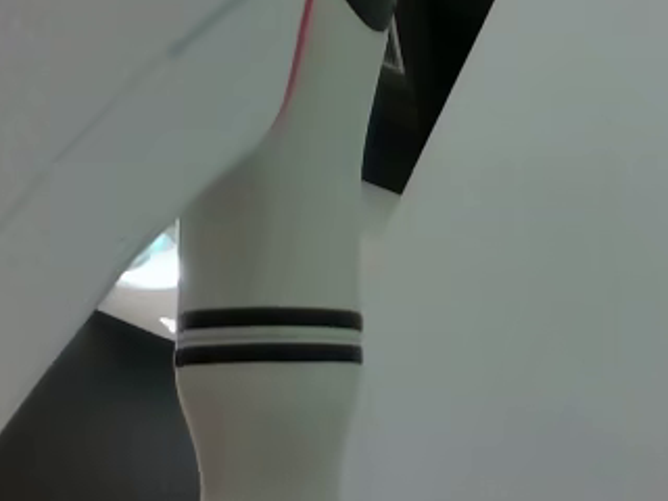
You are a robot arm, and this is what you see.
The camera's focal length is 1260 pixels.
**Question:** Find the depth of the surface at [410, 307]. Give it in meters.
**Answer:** Somewhere near 0.841 m.

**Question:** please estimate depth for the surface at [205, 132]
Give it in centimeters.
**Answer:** Depth: 35.4 cm.

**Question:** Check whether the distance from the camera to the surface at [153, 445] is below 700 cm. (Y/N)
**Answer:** Y

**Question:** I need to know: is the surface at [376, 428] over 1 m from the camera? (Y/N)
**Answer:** N

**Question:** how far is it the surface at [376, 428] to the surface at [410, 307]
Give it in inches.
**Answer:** Best guess: 3.3 in.

